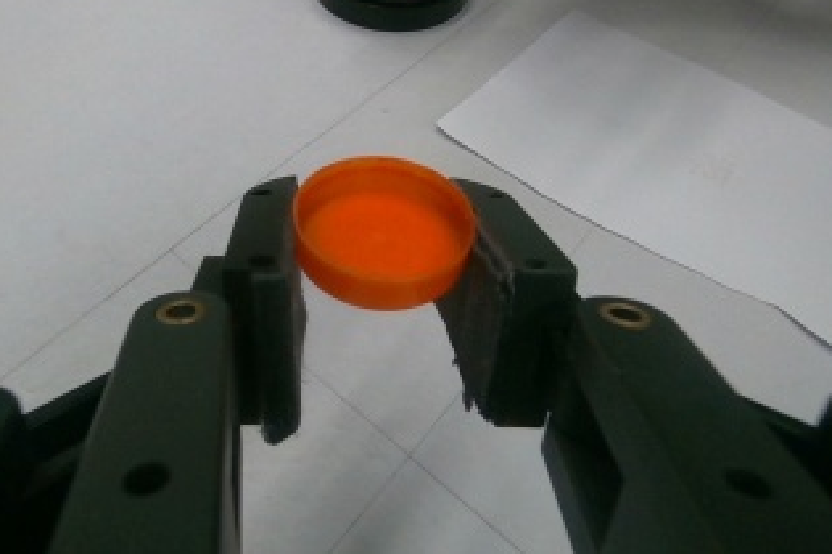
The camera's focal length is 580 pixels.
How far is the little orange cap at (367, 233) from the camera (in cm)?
8.4
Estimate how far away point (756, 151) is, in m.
0.21
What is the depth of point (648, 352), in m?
0.07
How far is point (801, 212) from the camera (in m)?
0.19
